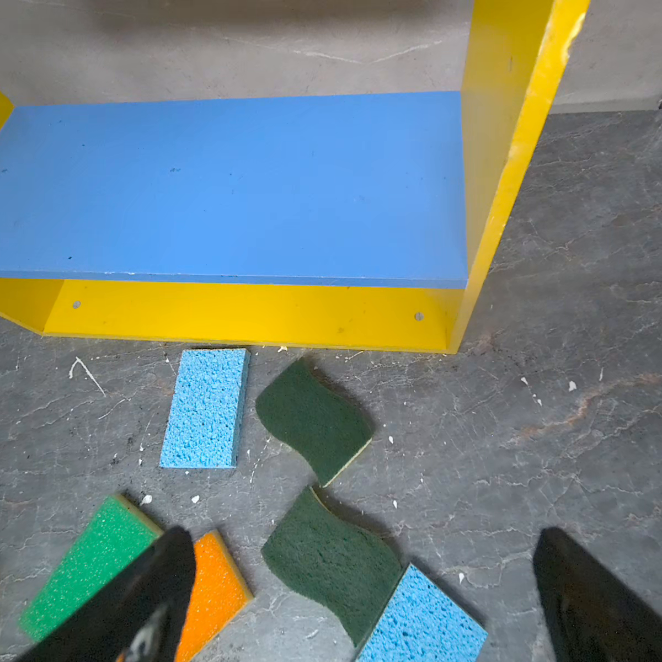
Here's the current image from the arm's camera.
[request] I'm wondering how far the blue board at (291, 189) is from the light blue sponge at (202, 433). Reply in plain English.
[reply] Close to 24.7 centimetres.
[request] Find the true width of the light blue sponge at (202, 433). Reply in plain English.
[reply] Somewhere near 7.9 centimetres.
[request] Longest visible extent of the green sponge at (327, 557)? Reply in plain English.
[reply] close to 11.0 centimetres
[request] Need the farther of the blue board at (291, 189) and the light blue sponge at (202, 433) from the camera. Reply in plain English.
[reply] The light blue sponge is further.
[request] Let me know the depth of the green sponge at (327, 557). Reply in plain English.
[reply] The camera is 32.4 centimetres from the green sponge at (327, 557).
